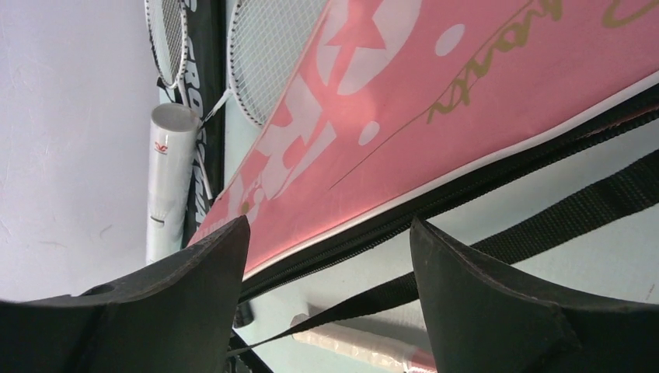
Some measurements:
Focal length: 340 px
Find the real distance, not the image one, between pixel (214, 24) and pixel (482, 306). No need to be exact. About 0.50 metres, straight-line.
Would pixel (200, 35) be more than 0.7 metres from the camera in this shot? No.
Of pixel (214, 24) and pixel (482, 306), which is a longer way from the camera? Pixel (214, 24).
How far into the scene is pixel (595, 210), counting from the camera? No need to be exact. 0.18 metres or so.
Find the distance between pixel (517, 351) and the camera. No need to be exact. It's about 0.06 metres away.
